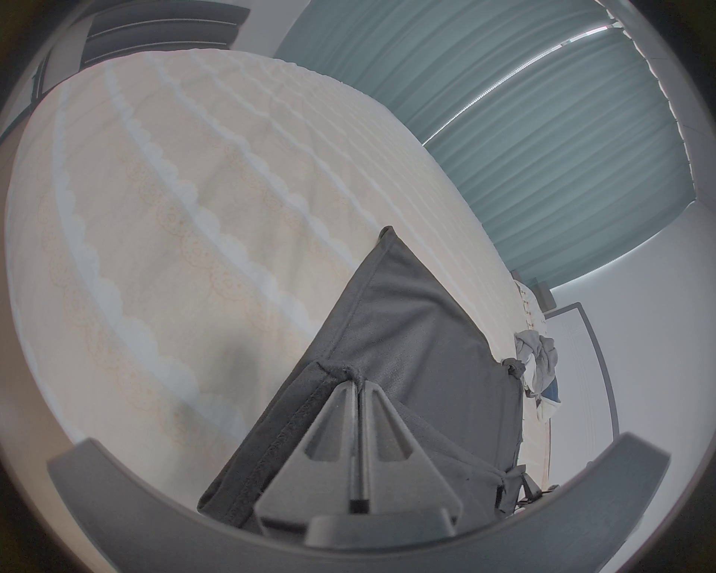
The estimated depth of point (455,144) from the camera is 43.1 in.
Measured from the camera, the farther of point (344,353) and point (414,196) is point (414,196).
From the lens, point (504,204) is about 46.7 in away.
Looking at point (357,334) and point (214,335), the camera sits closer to point (214,335).
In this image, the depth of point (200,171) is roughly 4.3 in.
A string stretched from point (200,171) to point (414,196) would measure 14.4 in.
